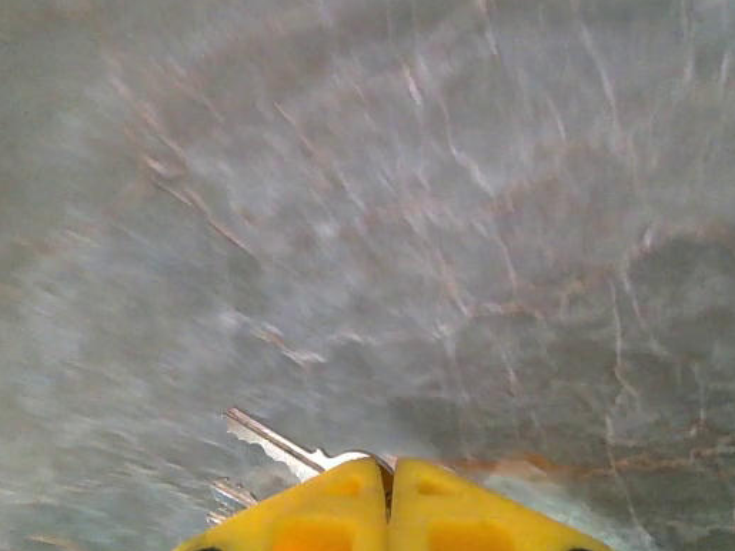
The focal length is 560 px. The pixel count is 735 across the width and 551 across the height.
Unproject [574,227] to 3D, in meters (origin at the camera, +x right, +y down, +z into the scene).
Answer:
(0.039, -0.009, 0.103)

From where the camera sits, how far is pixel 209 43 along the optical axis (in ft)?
0.50

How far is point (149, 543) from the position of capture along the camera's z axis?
168mm

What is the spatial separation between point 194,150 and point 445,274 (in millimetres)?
82

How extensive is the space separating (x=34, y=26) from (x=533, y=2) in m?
0.17

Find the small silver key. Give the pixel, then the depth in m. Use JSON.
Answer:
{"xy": [280, 440], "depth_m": 0.141}

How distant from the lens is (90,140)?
0.18 m

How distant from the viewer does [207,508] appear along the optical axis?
155 mm

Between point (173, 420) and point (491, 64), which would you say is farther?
point (173, 420)

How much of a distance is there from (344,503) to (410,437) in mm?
48

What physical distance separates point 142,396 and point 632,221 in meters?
0.14

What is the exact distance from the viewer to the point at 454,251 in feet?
0.38

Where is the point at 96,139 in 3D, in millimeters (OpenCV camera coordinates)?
(-85, -43, 178)

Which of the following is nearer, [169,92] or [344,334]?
[344,334]

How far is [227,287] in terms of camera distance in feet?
0.49

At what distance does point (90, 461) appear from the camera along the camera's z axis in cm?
18.2

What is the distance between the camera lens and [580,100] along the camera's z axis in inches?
4.02

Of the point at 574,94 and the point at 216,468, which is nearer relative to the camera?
the point at 574,94
